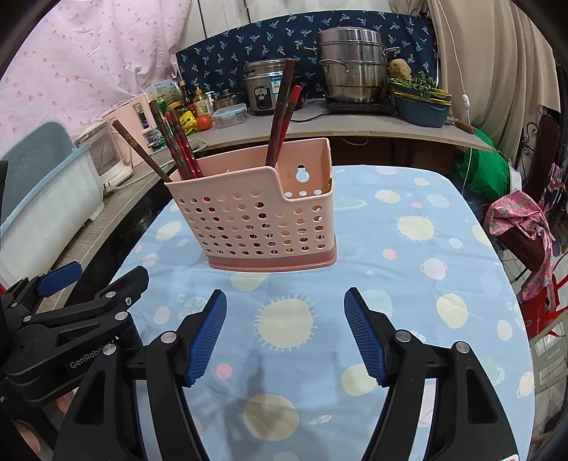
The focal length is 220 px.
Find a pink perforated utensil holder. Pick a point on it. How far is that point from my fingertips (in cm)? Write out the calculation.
Where the fingertips would meet: at (287, 299), depth ≈ 12.9 cm
Pink perforated utensil holder: at (253, 216), depth ≈ 23.3 cm
Ahead = object depth − fingertip depth = 23.3 − 12.9 = 10.4 cm
Right of the fingertips ≈ -3.5 cm
Down from the fingertips ≈ -6.0 cm
Total distance = √(ahead² + right² + down²) = √(10.4² + (-3.5)² + (-6.0)²) = 12.5 cm
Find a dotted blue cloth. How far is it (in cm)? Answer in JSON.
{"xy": [287, 389], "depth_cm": 17.8}
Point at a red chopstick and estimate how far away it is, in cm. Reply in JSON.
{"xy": [288, 64], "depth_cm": 12.7}
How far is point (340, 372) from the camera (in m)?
0.182
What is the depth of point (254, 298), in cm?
26.2
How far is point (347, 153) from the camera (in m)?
0.723
